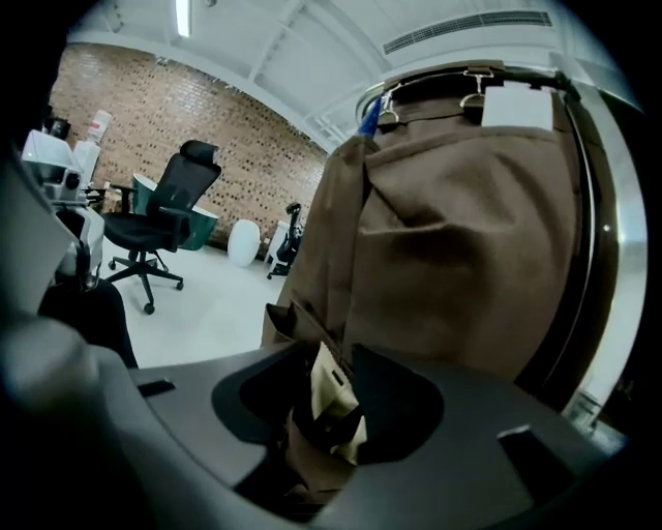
[request] How much distance separates the camera from point (353, 296)? Report lengths in centimetres. Just the number.
[reply] 10.7
[request] the depth at point (209, 158)? Report lengths in centimetres. Just the number.
[reply] 85.7
[request] What distance is point (271, 193) from the camera at? Report lengths in centimetres. Just the number.
[reply] 250.0
[request] Depth to point (220, 162), please. Report lengths in centimetres. Just the number.
[reply] 184.2
[request] Camera distance of point (414, 326)? Report lengths in centimetres. Just the number.
[reply] 6.6
[request] What's the depth of point (393, 278) in this frame? Report lengths in centimetres. Just the number.
[reply] 7.2
[request] What depth does the camera see point (340, 201) at? Report lengths in centimetres. Just the number.
[reply] 10.6
